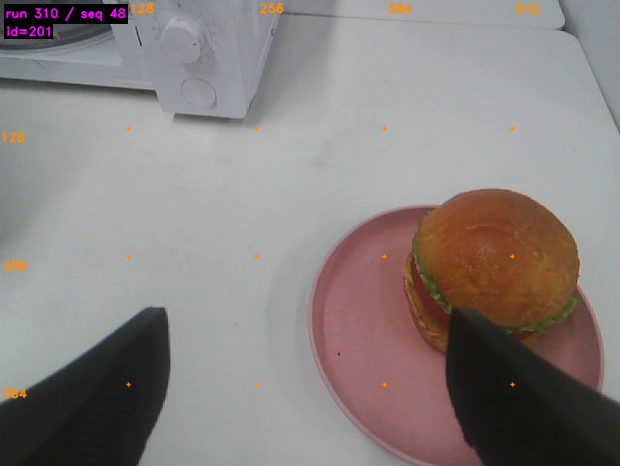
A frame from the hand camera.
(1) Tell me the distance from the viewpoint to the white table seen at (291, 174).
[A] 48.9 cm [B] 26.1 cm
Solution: [A]
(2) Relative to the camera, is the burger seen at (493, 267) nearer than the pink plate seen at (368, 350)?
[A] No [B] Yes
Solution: [B]
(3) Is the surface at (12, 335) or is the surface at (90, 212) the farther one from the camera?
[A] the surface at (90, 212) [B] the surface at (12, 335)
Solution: [A]
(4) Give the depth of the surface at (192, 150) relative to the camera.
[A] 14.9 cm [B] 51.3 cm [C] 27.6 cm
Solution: [B]
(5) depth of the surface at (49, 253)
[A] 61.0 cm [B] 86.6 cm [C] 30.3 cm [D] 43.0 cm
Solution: [D]
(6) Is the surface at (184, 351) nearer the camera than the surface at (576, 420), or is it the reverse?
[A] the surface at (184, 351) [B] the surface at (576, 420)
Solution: [B]
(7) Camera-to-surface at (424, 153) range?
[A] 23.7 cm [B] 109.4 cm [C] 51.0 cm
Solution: [C]
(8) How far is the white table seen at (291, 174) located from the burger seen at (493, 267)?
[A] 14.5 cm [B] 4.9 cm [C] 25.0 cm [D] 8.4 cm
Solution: [C]
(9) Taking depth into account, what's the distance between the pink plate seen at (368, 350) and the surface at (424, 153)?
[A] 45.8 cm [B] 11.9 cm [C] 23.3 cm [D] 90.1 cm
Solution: [C]
